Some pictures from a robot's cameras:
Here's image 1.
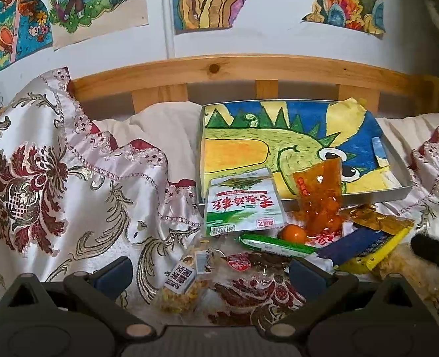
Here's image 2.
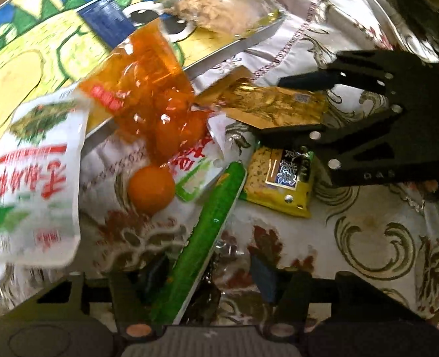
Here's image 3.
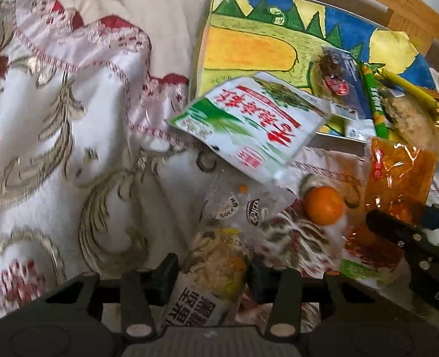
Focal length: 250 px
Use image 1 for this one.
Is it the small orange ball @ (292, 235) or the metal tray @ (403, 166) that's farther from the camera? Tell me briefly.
The metal tray, by depth.
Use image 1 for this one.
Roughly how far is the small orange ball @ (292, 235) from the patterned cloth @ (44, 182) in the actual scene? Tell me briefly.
Roughly 328 millimetres in a straight line.
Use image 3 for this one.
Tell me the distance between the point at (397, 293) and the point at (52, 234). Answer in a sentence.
That's roughly 271 millimetres.
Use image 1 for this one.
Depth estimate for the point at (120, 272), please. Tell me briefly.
Approximately 110 millimetres.
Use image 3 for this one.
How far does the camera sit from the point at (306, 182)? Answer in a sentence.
The camera is 208 millimetres from the point at (306, 182).
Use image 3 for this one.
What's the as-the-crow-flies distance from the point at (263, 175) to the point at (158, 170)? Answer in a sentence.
I get 87 millimetres.
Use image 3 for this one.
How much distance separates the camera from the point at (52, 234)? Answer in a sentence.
The point at (52, 234) sits about 128 millimetres away.
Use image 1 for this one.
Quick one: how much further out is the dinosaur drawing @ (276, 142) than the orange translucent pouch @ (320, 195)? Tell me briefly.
Close to 150 millimetres.
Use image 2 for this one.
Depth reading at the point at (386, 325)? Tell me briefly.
About 49 millimetres from the camera.
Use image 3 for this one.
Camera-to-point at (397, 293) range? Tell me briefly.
About 152 millimetres from the camera.
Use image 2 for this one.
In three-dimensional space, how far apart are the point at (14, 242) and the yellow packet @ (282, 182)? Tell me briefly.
Around 194 millimetres.
